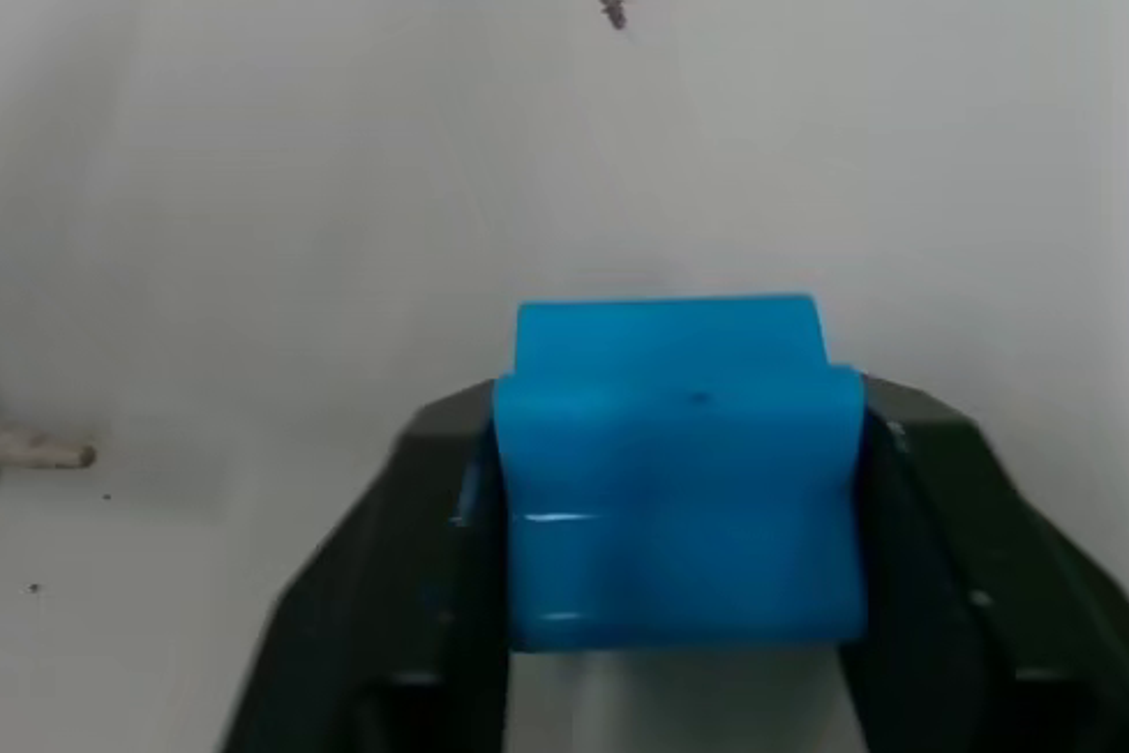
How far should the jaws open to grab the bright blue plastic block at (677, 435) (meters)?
0.030
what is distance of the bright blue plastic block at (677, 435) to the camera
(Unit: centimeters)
7.6
